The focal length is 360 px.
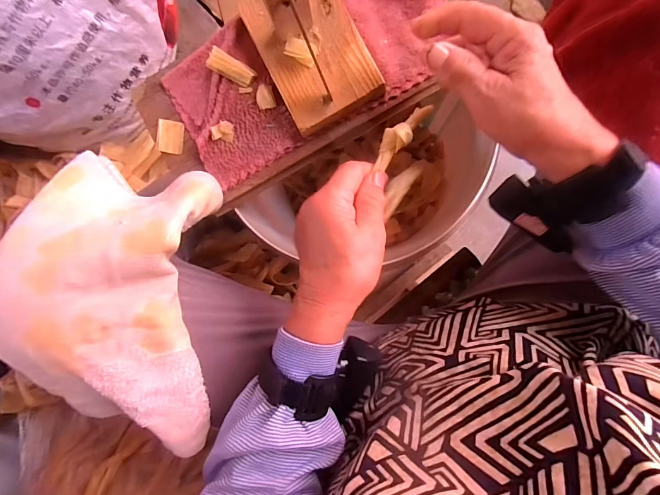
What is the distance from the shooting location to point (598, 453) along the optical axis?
16.9cm

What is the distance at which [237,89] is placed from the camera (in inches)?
14.30

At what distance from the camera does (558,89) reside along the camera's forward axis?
9.13 inches

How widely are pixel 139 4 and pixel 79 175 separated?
0.306m

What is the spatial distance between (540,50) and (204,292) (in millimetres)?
325

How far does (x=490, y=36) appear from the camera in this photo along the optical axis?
23.9 cm

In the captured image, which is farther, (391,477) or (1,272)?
(1,272)

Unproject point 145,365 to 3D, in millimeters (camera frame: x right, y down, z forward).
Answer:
(-148, 94, 291)

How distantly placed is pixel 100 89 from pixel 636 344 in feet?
2.336

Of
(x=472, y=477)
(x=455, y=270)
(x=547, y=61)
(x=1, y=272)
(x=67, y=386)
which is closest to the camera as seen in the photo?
(x=472, y=477)

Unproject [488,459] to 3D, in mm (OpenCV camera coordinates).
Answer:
(92, 124, 211)

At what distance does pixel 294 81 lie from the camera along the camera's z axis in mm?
340

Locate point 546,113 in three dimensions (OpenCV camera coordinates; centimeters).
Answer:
(13.8, -8.6, 22.9)

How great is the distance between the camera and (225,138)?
36.5 centimetres

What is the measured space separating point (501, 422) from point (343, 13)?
1.159ft

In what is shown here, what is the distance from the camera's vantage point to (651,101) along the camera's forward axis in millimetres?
273

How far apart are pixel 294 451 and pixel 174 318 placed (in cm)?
14.0

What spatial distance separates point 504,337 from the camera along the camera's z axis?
0.978ft

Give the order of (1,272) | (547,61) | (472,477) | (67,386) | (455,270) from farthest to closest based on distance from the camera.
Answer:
(455,270)
(67,386)
(1,272)
(547,61)
(472,477)

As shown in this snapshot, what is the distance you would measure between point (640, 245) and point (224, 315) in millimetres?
317

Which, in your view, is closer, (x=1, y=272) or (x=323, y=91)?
(x=1, y=272)

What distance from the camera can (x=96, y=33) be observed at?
1.587 feet

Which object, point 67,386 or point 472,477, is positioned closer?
point 472,477
